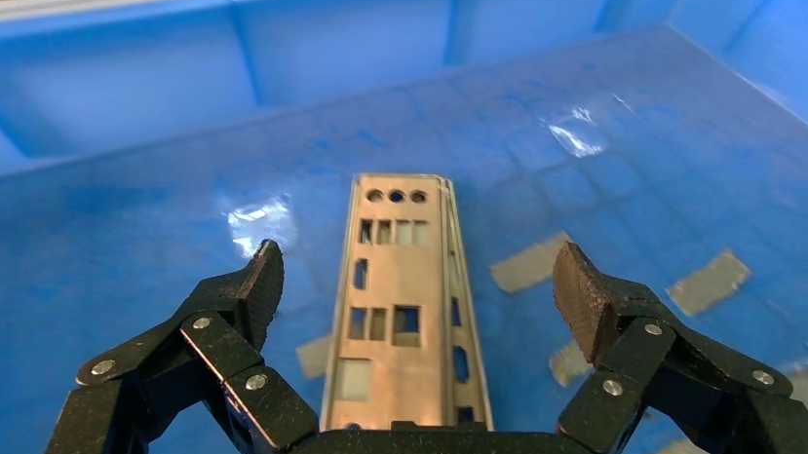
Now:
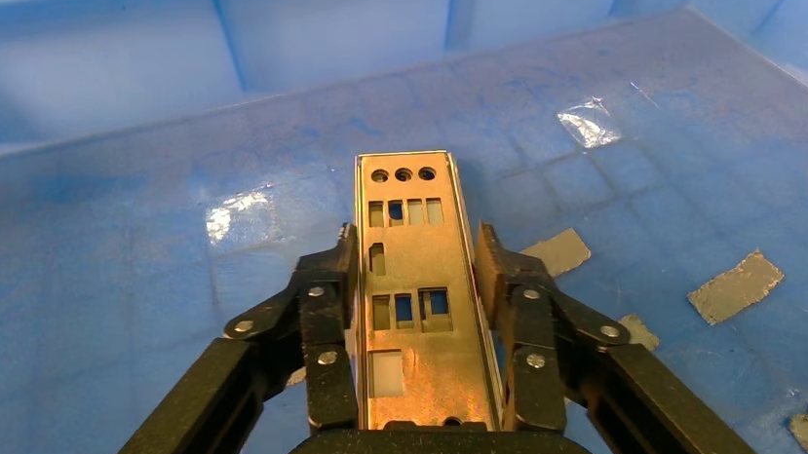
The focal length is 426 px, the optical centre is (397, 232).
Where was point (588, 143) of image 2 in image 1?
[577, 153]
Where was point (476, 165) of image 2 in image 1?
[476, 173]
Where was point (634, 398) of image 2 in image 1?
on the gripper
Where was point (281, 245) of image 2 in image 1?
[301, 250]
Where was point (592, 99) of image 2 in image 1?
[580, 112]
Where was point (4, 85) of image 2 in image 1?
[42, 103]
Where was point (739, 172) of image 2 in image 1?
[713, 180]
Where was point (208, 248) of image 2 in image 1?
[234, 255]
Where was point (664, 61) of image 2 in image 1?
[646, 76]
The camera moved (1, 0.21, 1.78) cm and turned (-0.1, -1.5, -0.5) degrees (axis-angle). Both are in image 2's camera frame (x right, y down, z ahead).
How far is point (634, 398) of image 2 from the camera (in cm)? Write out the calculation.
Same point in image 1: it moves with the camera, so can't triangulate
Depth by eye ~ 8.8 cm
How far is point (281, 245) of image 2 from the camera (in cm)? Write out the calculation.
Same point in image 1: (301, 250)
Lens distortion: small
Corrected for the turn = (301, 250) rotated by (0.1, 1.5, 0.5) degrees = (313, 248)
Disparity in x = 313 - 281 = 32 px
Pixels from centre = 313 - 397 = -84 px
Depth = (focal length * move right - pixels from centre * move ahead) / disparity = (426 * 1 - (-84) * 1.78) / 32 = (426 - (-149.52)) / 32 = 575.52 / 32 = 18.0 cm
